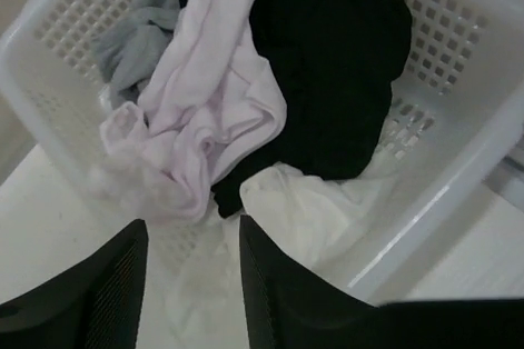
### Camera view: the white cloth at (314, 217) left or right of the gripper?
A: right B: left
A

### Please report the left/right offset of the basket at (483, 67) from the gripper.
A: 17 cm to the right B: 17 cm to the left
A

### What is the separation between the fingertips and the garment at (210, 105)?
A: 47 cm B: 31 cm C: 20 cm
C

